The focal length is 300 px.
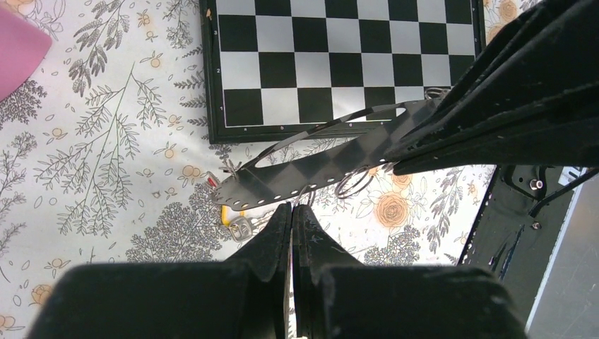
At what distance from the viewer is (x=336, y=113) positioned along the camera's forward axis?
30.9cm

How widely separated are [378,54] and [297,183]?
8.77 inches

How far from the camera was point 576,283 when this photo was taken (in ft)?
1.318

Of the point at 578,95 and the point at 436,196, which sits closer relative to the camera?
the point at 578,95

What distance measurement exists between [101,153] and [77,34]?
0.111 m

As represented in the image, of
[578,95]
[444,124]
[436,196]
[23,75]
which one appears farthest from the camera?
[436,196]

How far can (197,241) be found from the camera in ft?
0.976

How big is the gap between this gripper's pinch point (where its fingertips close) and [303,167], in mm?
29

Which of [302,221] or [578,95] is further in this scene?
[302,221]

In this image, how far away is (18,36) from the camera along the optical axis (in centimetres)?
24.1

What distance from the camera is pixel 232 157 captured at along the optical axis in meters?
0.306

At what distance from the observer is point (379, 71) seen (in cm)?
32.0

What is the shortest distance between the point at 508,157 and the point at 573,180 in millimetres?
419

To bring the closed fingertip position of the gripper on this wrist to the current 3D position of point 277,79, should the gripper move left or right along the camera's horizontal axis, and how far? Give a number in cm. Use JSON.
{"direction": "left", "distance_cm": 2.1}

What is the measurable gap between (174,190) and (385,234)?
229 millimetres

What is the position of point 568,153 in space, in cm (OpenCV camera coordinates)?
(7.6, -0.5, 8.5)

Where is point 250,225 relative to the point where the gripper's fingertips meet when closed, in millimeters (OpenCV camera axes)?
(-49, 35, 158)

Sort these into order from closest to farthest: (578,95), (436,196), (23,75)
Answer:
(578,95) → (23,75) → (436,196)

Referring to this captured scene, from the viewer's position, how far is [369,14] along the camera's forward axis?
0.318 metres

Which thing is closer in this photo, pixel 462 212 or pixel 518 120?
pixel 518 120

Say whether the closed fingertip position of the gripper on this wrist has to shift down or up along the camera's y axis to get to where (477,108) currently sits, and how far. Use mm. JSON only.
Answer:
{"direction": "up", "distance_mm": 40}

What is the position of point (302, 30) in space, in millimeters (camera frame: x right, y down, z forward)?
(2, -142, 302)

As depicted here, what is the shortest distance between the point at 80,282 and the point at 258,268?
0.144 feet

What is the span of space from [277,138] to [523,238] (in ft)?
1.113

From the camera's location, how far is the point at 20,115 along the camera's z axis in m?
0.265

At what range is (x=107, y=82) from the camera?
0.921ft

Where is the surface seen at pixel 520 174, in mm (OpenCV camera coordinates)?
(274, 2, 376)
